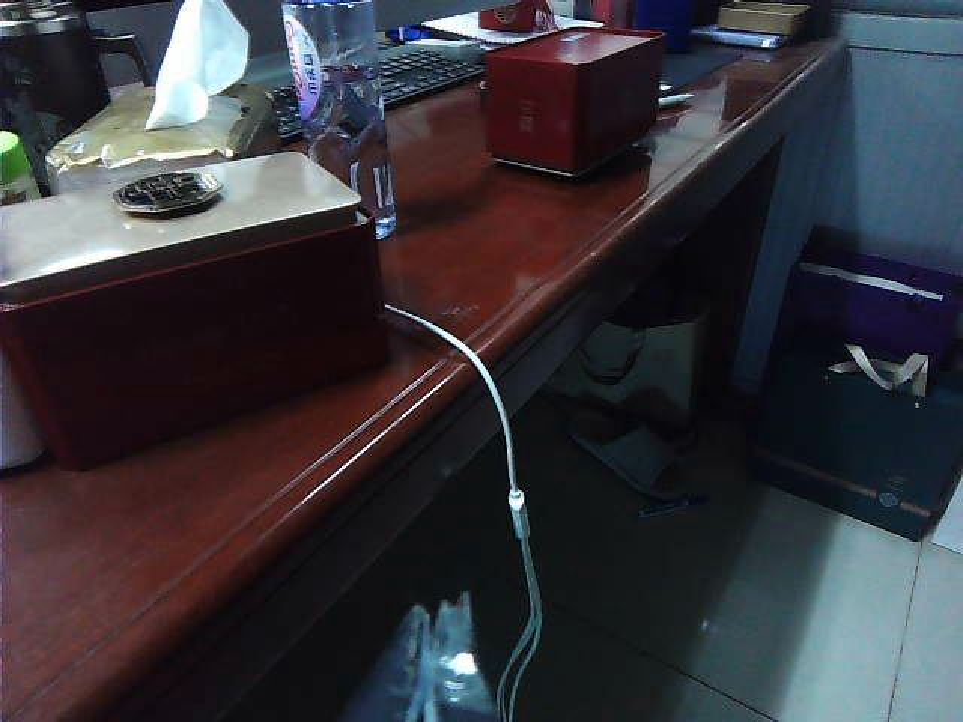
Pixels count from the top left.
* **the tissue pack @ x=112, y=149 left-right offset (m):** 0.206 left
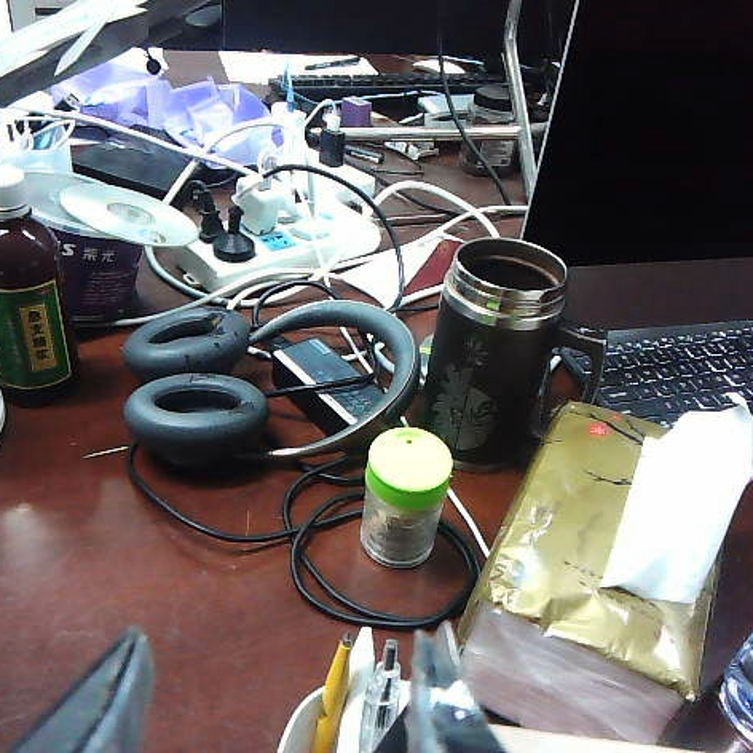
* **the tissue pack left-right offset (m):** 0.111 right
